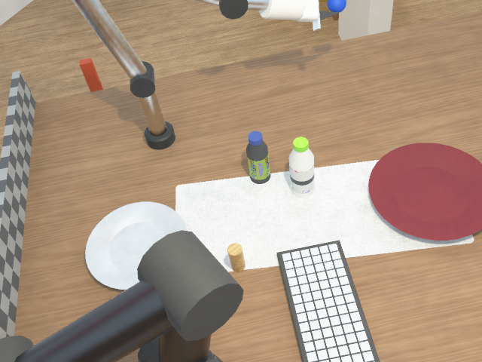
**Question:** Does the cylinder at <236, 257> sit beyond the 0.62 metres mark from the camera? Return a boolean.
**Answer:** True

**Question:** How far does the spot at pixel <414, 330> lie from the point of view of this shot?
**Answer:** 1.007 metres.

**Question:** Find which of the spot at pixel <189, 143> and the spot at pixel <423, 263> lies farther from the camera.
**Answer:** The spot at pixel <189, 143>.

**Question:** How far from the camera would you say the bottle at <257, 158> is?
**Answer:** 1.196 metres.

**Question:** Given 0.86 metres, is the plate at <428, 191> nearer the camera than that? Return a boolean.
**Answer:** False

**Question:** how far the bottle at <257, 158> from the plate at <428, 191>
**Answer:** 0.371 metres.

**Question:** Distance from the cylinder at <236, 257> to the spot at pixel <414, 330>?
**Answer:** 0.351 metres.

